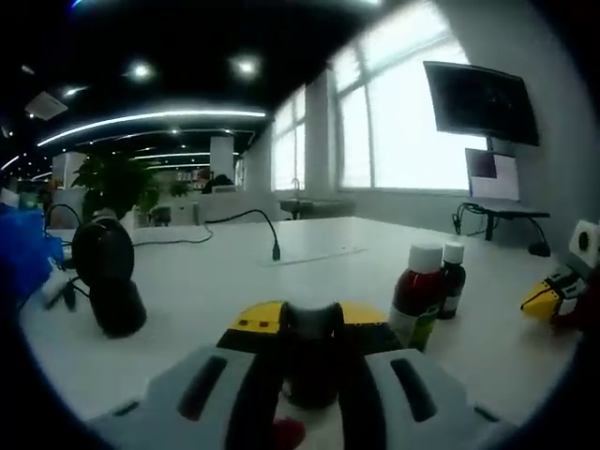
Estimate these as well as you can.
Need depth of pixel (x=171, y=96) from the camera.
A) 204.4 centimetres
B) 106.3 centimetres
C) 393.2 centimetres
A
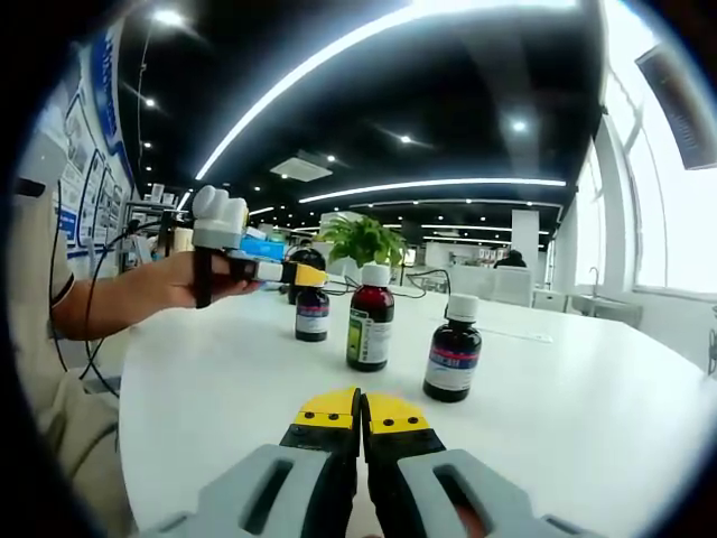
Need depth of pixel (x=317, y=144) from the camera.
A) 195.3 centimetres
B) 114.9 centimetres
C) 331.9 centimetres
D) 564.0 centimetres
C
